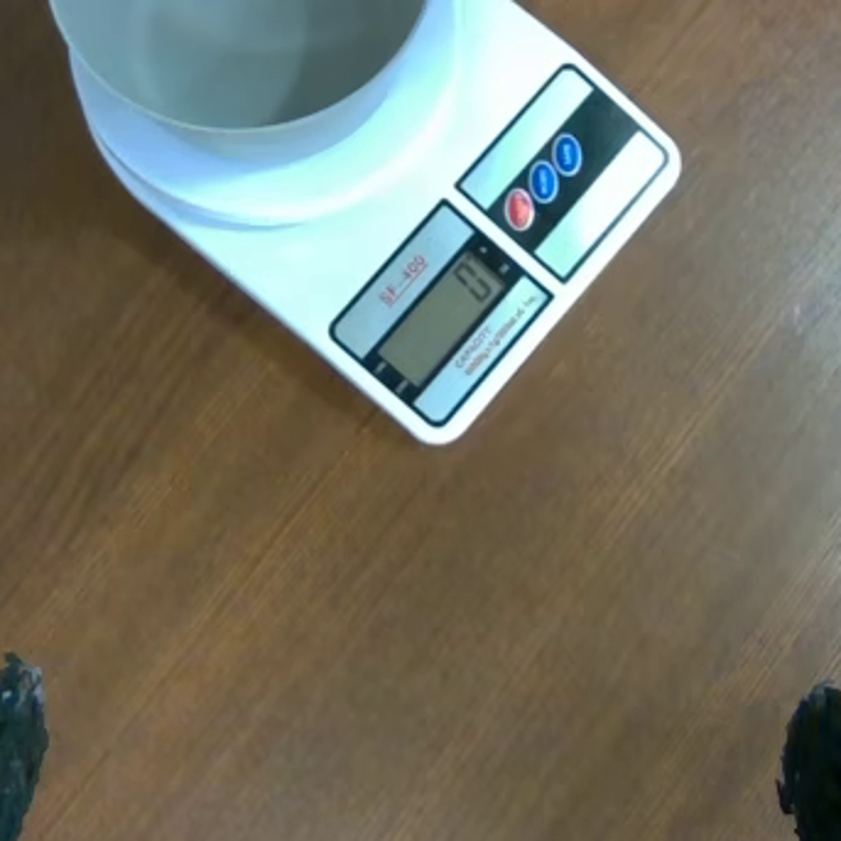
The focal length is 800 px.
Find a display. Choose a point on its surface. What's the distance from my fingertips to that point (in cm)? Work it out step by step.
Where the fingertips would meet: at (420, 725), depth ≈ 9.5 cm
Display: at (452, 307), depth ≈ 29.6 cm
Ahead = object depth − fingertip depth = 29.6 − 9.5 = 20.1 cm
Right of the fingertips ≈ 1.0 cm
Down from the fingertips ≈ -8.4 cm
Total distance = √(ahead² + right² + down²) = √(20.1² + 1.0² + (-8.4)²) = 21.8 cm
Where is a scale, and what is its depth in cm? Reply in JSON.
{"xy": [418, 243], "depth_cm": 29.5}
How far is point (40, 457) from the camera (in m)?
0.305
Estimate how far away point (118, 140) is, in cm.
28.3
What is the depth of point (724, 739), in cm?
29.7
